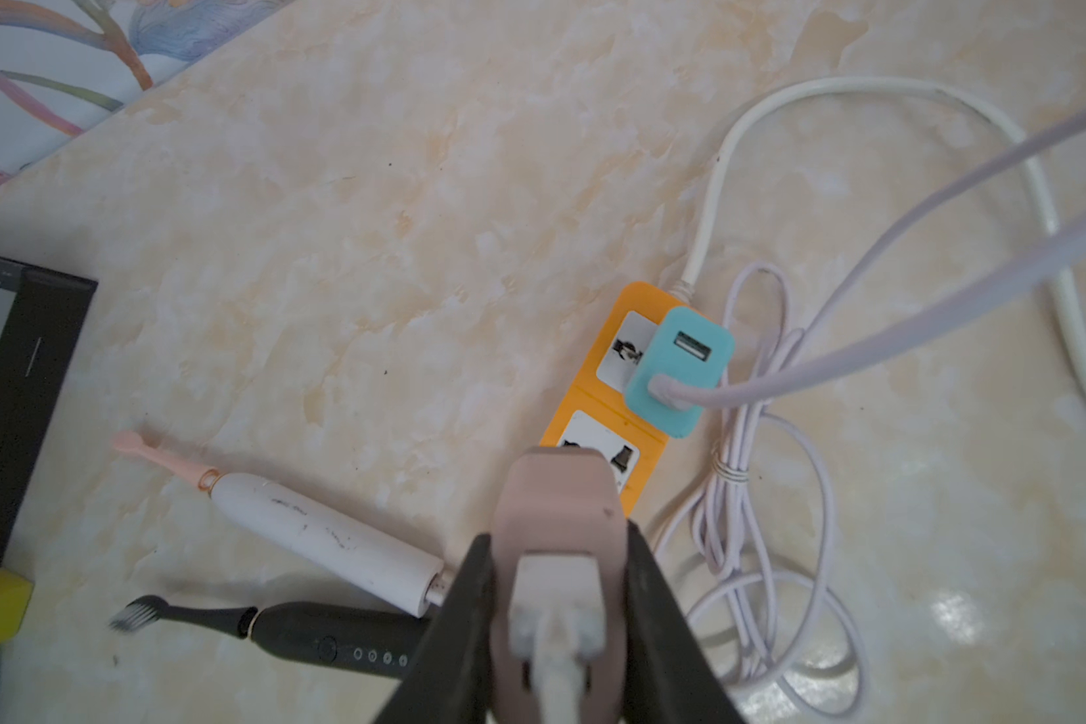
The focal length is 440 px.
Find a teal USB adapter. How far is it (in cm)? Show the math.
Position in the image: (681, 373)
Edge pixels: (651, 423), (708, 320)
Size in pixels = sqrt((708 - 651)^2 + (423 - 320)^2) = 118 px
True size: about 4.4 cm
Depth = focal length * true size / size in pixels = 440 * 4.4 / 118 = 16.4 cm
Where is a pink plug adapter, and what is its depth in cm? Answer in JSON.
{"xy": [555, 502], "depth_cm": 8.3}
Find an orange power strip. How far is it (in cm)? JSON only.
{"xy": [589, 403], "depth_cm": 20.3}
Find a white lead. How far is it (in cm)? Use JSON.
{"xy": [555, 686], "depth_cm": 6.2}
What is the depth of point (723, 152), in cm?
23.2
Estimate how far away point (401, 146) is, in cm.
27.7
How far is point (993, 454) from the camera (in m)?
0.200
